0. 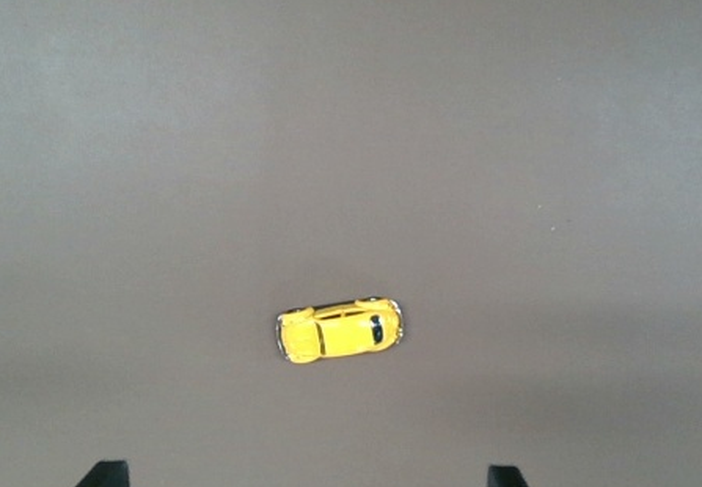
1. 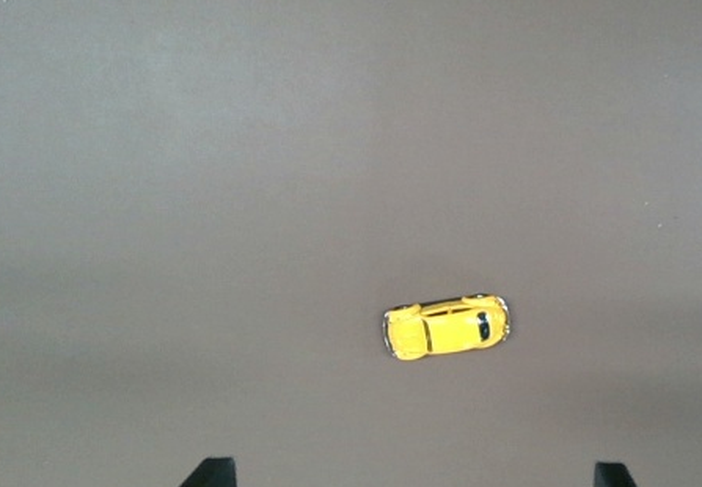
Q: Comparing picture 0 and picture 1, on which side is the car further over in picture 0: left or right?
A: left
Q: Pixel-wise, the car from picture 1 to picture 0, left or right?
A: left
